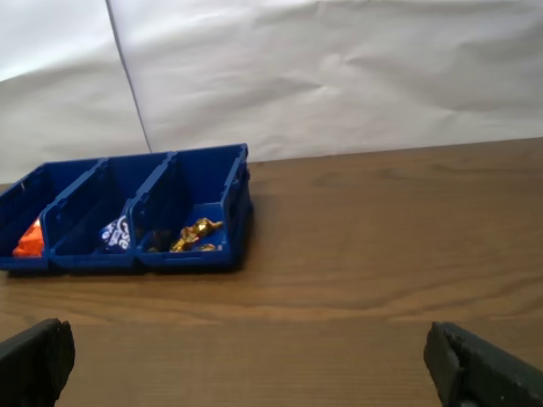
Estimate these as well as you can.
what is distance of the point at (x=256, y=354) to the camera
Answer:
11.6 in
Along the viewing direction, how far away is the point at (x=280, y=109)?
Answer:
21.8 in
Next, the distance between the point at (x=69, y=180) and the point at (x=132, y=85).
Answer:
6.7 in
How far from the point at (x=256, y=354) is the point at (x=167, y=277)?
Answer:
5.6 in
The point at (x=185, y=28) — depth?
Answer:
20.2 in
